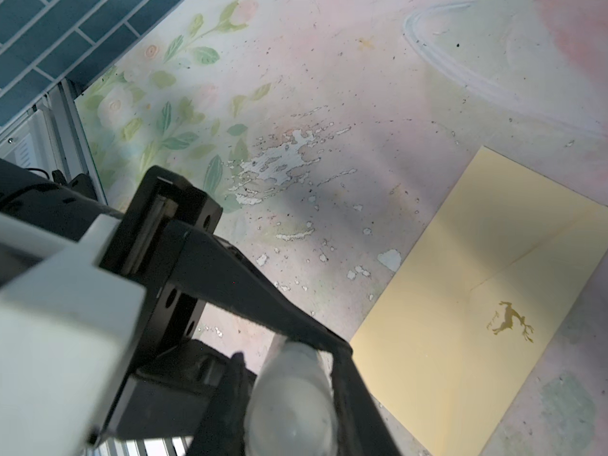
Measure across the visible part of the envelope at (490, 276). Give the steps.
Physical size ≈ 22.2 cm
Edge pixels: (400, 421), (550, 180)
Apparent size = sqrt((550 - 400)^2 + (421 - 180)^2) = 284 px
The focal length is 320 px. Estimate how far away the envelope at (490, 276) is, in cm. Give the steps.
Distance from the camera = focal length * physical size / apparent size = 320 * 22.2 / 284 = 25.0 cm
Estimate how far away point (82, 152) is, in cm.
48.3
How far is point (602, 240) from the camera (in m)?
0.25
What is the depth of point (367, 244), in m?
0.30
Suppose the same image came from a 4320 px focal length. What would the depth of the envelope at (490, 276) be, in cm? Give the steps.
Distance from the camera = focal length * physical size / apparent size = 4320 * 22.2 / 284 = 337.7 cm
